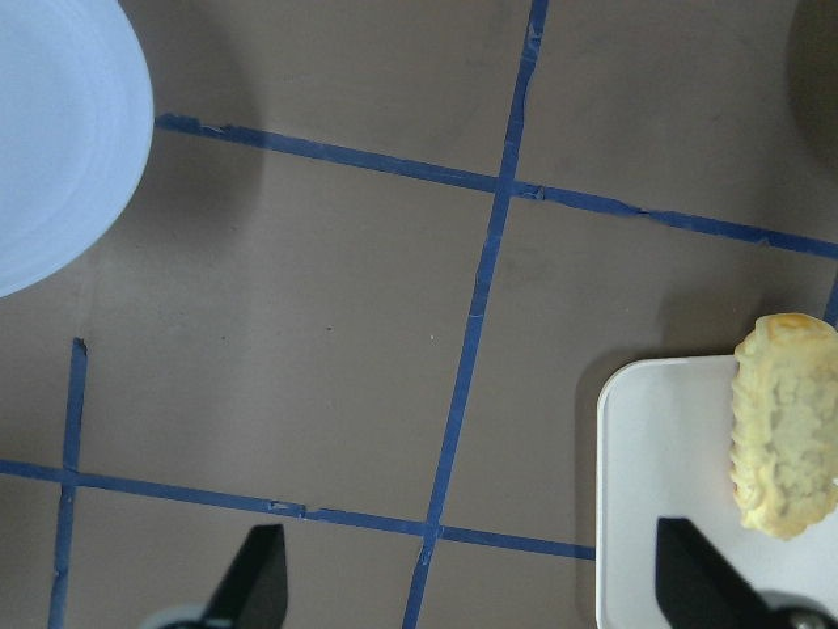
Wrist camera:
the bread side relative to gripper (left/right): right
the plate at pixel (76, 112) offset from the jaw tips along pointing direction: 21.8cm
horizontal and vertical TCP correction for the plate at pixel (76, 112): 21.7cm to the left, then 15.5cm up
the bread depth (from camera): 37.5cm
